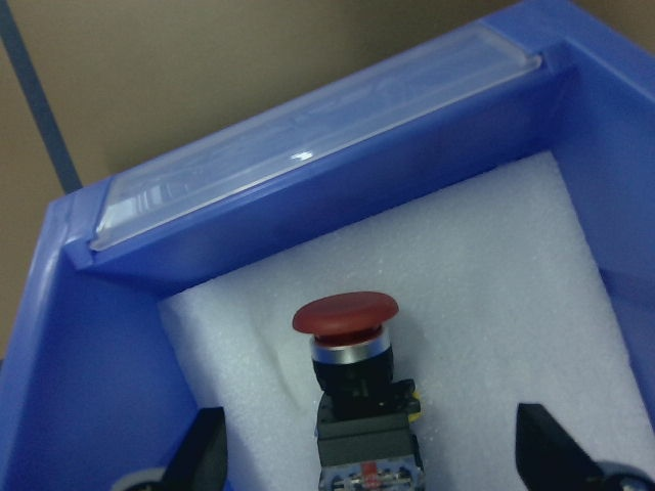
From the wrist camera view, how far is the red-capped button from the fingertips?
about 3.5 cm
